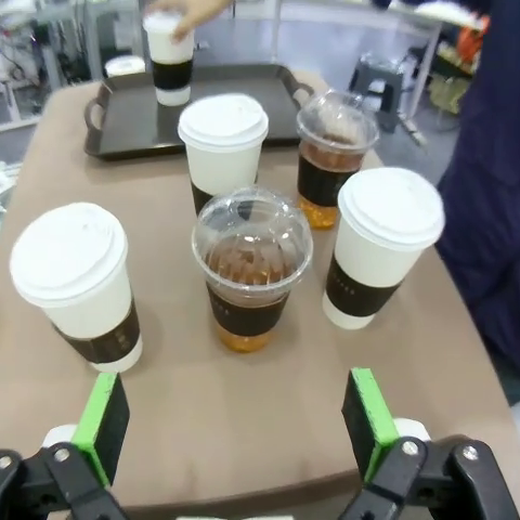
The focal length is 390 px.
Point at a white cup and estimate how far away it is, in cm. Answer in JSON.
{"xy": [222, 129], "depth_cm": 34.7}
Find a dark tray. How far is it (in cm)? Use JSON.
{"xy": [133, 127], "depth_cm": 62.6}
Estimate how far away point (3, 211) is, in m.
0.690
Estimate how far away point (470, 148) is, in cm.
45.3
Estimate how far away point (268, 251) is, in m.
0.267
